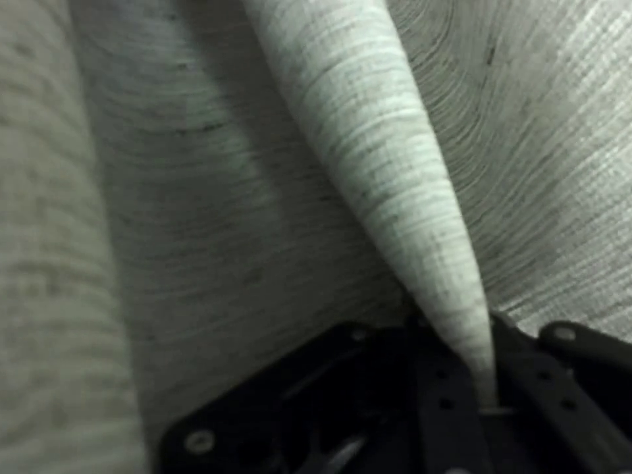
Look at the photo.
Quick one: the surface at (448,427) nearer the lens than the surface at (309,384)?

yes

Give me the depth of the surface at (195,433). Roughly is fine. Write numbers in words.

nine centimetres

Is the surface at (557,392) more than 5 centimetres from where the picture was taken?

yes

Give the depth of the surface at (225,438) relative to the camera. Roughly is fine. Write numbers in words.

nine centimetres

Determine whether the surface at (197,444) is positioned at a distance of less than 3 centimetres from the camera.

no

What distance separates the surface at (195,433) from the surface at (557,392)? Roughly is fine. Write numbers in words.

seven centimetres

